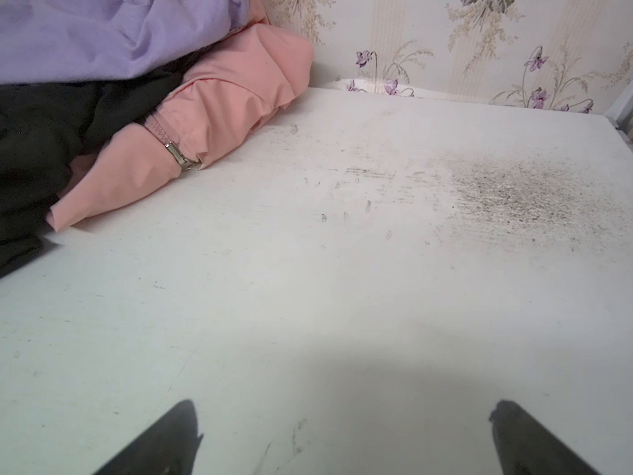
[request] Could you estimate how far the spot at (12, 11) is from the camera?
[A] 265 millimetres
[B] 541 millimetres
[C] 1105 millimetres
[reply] [A]
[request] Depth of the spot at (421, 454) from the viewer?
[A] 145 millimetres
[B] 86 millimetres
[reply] [A]
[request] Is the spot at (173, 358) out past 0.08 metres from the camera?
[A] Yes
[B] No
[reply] [A]
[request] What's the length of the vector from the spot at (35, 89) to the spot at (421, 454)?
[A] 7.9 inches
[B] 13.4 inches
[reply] [B]
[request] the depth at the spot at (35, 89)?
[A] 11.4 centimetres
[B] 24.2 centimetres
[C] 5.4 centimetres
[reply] [B]
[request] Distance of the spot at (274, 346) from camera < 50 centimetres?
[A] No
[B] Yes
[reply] [B]
